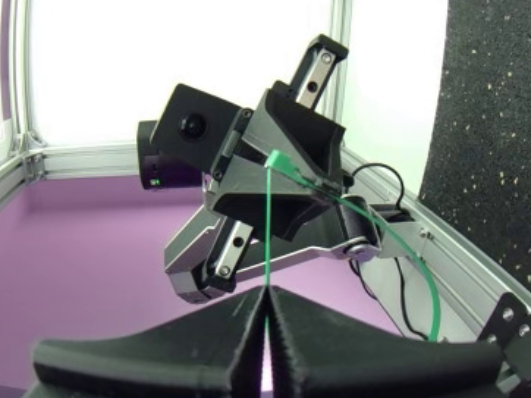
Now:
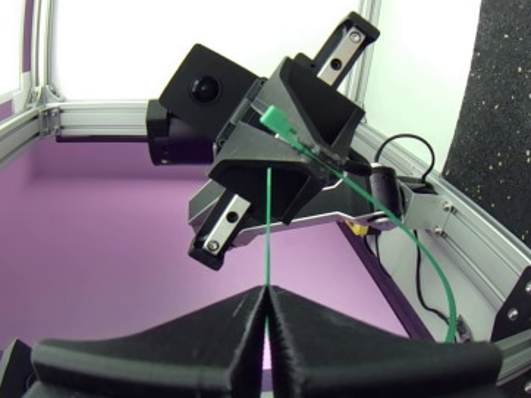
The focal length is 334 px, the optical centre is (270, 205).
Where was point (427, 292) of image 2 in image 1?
[414, 315]
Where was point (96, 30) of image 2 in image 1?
[70, 74]
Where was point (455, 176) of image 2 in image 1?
[431, 200]
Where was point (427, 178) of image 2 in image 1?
[402, 204]
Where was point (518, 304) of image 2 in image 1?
[496, 331]
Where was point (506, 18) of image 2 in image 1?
[473, 32]
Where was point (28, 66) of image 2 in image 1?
[9, 114]
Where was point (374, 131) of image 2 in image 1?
[352, 155]
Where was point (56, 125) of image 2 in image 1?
[40, 171]
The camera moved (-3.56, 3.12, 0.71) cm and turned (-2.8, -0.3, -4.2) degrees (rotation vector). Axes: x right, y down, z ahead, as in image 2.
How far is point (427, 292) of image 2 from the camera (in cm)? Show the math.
In image 1: (414, 315)
Lens distortion: too large to triangulate
Estimated depth ≈ 50.9 cm
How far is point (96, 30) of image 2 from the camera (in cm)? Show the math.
In image 1: (70, 74)
Lens distortion: too large to triangulate
Estimated depth ≈ 59.7 cm
